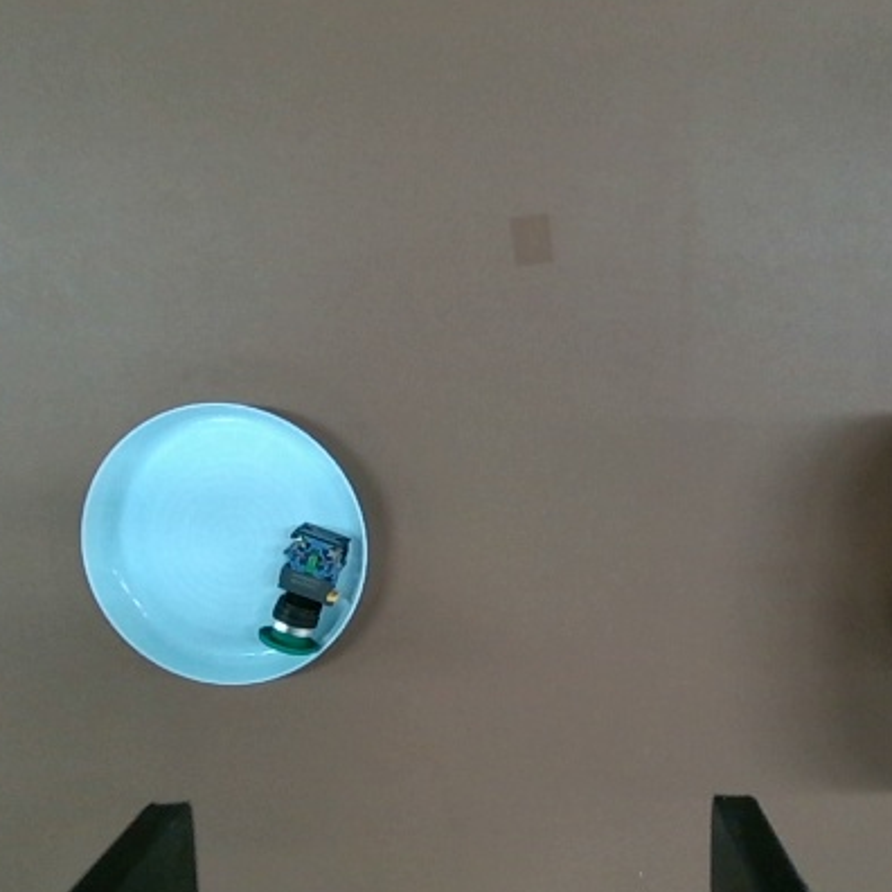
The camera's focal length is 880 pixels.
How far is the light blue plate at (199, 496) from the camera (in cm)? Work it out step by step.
Physical span ≈ 18.4 cm
Edge pixels: (82, 543), (366, 543)
Span in pixels = 366 - 82 = 284 px
Distance = focal length × physical span / span in pixels = 880 × 18.4 / 284 = 57.0 cm
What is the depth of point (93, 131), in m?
0.542
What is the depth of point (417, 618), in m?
0.579
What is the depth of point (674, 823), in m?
0.594
